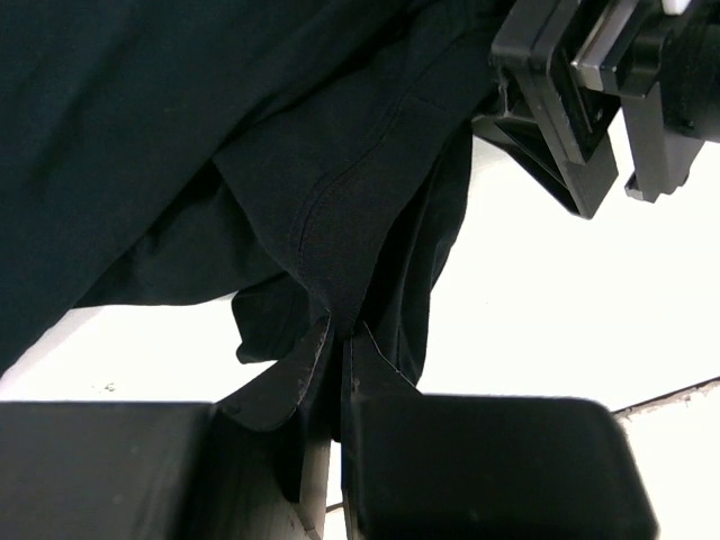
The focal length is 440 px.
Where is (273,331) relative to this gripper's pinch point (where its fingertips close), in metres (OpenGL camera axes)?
(-0.039, -0.013, -0.090)

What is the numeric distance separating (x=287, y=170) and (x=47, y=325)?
0.583 feet

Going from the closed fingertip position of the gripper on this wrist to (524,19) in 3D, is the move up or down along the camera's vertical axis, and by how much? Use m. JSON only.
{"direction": "up", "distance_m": 0.084}

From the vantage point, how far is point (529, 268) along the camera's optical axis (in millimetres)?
265

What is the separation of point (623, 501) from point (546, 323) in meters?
0.267

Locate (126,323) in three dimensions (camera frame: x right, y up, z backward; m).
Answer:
(-0.140, -0.029, -0.266)

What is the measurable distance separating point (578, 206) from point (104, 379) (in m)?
0.285

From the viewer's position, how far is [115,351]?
271 mm

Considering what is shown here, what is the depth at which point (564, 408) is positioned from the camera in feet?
0.108

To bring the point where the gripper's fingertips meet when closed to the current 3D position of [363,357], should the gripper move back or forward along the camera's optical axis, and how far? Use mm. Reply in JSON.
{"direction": "back", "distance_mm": 44}

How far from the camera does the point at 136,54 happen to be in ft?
0.600

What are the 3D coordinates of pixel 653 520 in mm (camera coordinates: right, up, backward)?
(19, -16, -28)

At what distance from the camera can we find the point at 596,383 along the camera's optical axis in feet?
0.941

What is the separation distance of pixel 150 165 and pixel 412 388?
183 mm

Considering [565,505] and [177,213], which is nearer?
[565,505]

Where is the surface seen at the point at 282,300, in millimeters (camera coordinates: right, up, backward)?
(-39, -13, -239)

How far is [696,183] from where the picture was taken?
0.255 meters

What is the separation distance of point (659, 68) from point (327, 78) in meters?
0.129

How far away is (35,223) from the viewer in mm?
216

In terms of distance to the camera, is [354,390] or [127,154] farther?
[127,154]

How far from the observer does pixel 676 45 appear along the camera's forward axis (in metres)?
0.096

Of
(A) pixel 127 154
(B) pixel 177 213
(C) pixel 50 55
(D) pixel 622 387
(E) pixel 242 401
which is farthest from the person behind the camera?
(D) pixel 622 387

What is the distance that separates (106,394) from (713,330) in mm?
392

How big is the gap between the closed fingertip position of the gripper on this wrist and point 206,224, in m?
0.114

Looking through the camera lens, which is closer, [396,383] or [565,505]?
[565,505]

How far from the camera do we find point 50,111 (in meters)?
0.186

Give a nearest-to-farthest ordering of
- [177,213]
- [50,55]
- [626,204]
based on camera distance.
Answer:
[50,55] < [177,213] < [626,204]
